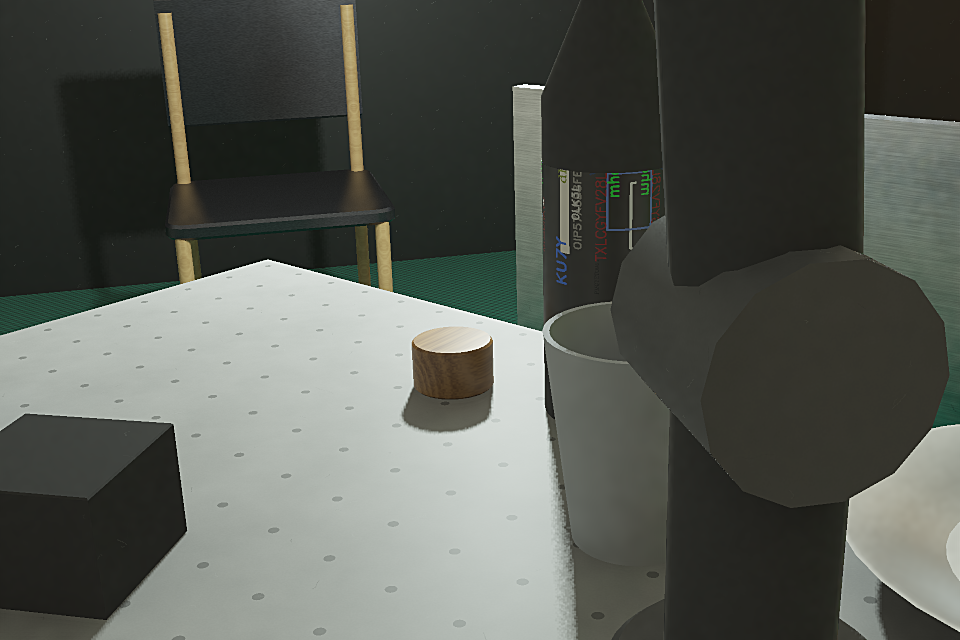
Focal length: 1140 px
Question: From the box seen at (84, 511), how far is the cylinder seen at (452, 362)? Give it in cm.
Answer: 27.2 cm or so.

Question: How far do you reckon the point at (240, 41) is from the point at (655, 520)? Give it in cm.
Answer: Estimated: 212.7 cm.

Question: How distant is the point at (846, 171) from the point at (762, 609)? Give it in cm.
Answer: About 13.7 cm apart.

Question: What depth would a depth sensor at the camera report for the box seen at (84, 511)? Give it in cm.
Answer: Maybe 47.2 cm.

